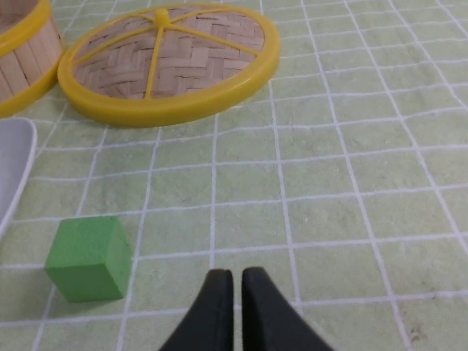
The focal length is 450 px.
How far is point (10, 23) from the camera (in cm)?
52.6
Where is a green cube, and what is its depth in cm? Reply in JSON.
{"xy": [88, 257], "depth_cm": 24.3}
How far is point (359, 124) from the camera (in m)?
0.354
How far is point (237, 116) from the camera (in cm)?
38.1
